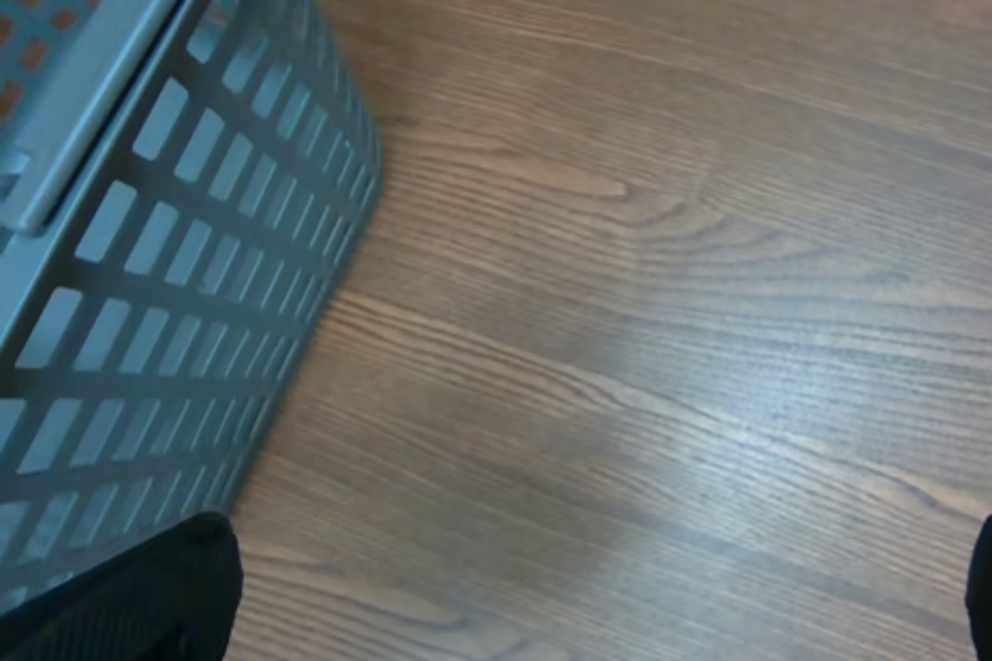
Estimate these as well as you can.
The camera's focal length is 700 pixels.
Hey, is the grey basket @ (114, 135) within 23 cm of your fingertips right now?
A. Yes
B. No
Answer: A.
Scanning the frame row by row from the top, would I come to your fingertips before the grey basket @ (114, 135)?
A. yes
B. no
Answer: B.
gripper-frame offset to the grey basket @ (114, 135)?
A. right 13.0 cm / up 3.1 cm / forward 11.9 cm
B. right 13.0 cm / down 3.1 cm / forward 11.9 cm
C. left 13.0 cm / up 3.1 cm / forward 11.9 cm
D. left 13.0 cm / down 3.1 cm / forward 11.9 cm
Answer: C.
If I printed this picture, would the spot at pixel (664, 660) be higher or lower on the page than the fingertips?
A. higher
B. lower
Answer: B.
